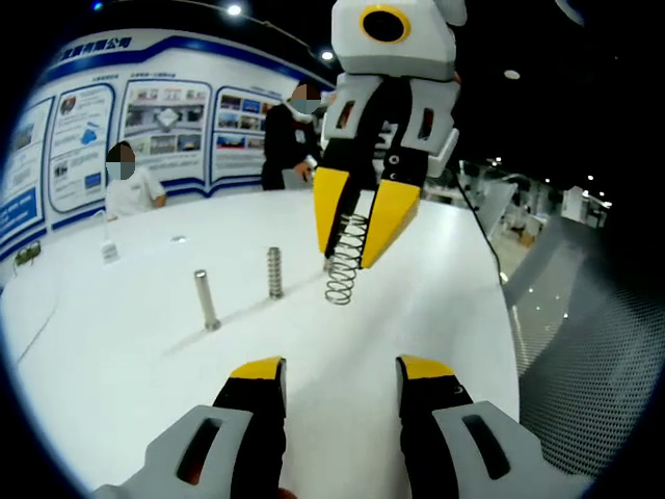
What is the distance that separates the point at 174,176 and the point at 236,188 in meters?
0.762

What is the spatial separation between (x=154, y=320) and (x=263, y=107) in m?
2.722

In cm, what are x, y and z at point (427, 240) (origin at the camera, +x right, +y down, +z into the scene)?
(22.5, -3.7, 51.8)

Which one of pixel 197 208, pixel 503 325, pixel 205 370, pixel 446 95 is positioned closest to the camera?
pixel 446 95

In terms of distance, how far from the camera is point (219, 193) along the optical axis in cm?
203.9

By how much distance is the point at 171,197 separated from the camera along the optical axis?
1.594m

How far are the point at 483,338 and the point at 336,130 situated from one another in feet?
0.787

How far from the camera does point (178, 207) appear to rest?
743 mm

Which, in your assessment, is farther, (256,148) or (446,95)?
(256,148)

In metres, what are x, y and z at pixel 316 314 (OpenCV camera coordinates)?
(-0.022, 0.061, 0.222)

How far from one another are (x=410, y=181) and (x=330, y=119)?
0.067 metres

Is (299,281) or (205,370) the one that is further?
(299,281)

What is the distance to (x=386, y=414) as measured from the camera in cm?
11.8

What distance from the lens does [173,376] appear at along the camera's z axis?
0.116m

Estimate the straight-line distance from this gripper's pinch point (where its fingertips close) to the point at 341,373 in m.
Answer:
0.049

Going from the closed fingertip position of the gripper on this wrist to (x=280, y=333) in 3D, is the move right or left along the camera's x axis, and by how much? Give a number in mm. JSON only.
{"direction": "left", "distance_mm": 56}

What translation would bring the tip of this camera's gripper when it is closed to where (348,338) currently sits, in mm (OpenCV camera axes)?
(7, 17, 75)

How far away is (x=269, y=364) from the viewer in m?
0.096

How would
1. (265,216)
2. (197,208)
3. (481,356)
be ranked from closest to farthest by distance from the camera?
(481,356)
(265,216)
(197,208)

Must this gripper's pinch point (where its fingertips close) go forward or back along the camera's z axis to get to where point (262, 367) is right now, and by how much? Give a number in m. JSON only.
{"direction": "back", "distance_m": 0.023}

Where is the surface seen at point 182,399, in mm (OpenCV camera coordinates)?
(-109, 102, 101)

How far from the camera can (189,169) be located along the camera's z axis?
1.658 metres

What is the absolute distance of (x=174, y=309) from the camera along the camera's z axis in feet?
0.622

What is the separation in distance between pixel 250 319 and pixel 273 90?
9.475 feet

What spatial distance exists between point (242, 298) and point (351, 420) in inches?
6.91

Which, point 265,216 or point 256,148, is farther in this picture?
point 256,148

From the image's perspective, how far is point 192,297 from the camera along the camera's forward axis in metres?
0.216
